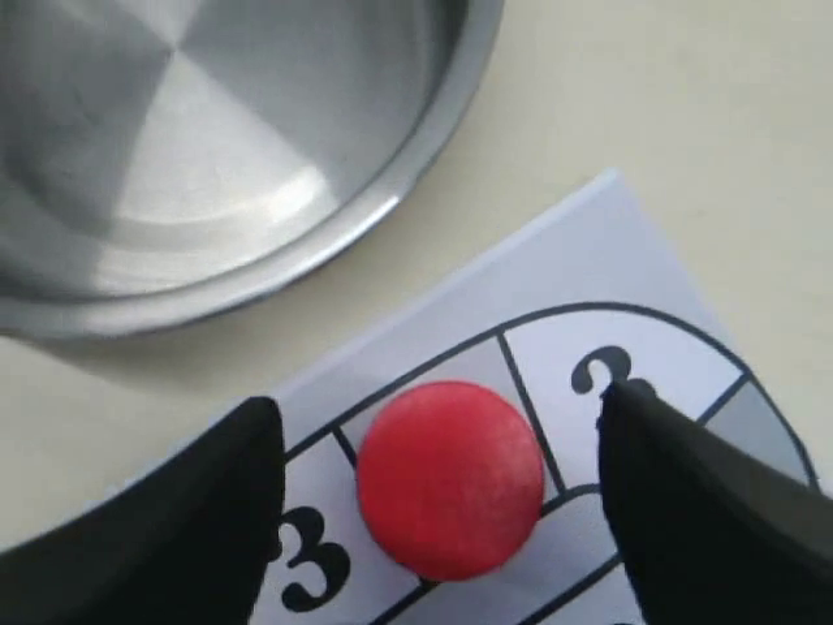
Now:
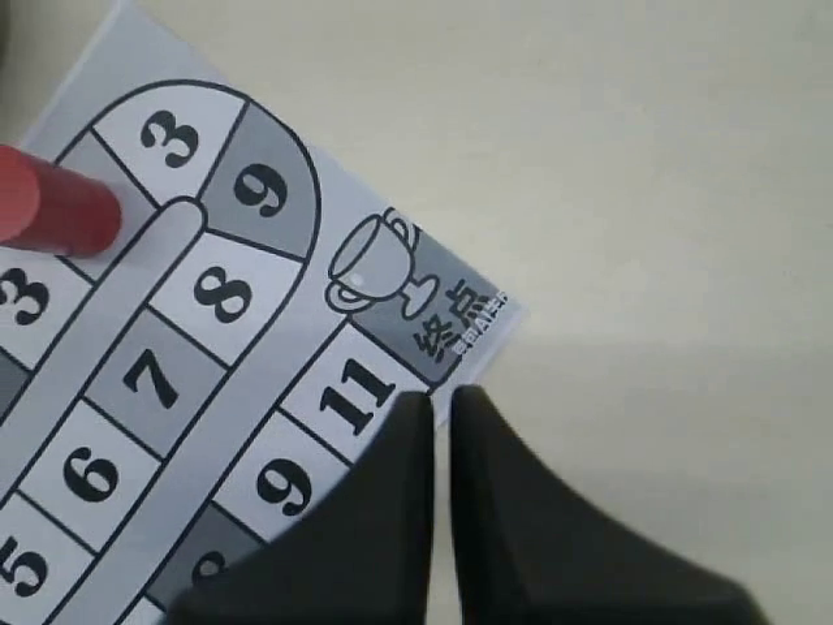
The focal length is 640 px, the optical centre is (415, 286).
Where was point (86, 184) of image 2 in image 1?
hidden
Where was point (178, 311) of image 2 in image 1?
out of view
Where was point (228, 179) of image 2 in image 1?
hidden
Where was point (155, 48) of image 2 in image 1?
[628, 251]
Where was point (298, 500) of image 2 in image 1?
out of view
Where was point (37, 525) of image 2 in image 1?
out of view
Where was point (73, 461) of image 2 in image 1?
out of view
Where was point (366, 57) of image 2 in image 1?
out of view
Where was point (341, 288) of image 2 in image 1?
out of view
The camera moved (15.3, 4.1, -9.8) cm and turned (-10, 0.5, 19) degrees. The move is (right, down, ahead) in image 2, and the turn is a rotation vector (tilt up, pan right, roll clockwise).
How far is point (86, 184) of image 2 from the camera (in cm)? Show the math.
Same point in image 1: hidden, so can't triangulate
Estimated depth ≈ 24.7 cm
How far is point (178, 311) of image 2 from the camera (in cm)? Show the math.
Same point in image 1: out of view, so can't triangulate
Estimated depth ≈ 26.6 cm
